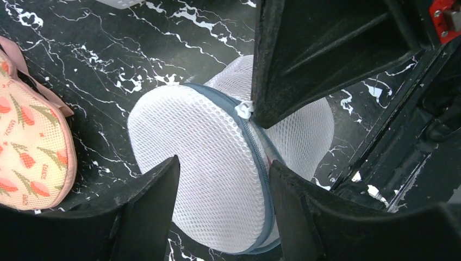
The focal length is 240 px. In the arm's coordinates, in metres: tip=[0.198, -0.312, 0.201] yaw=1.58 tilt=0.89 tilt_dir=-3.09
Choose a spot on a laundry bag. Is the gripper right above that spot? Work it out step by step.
Laundry bag: pixel (191, 122)
Spot straight below the gripper: (223, 161)
Offset right in the image ≈ -0.023 m
Offset up in the image ≈ 0.026 m
Image right, in the arm's axes = (cos(yaw), sin(yaw)) = (cos(1.58), sin(1.58)) = (-0.009, 1.000)
Image up, in the arm's axes = (-sin(yaw), cos(yaw)) = (-1.000, -0.009)
Move = offset right × image right + offset up × image up = -0.023 × (-0.009, 1.000) + 0.026 × (-1.000, -0.009) = (-0.026, -0.023) m
Goal = tip + move = (0.198, -0.312) + (-0.026, -0.023) = (0.172, -0.335) m
Length of the move = √((-0.026)² + (-0.023)²) = 0.035 m
Lined up (within 0.02 m)? 0.035 ≥ 0.02, so no
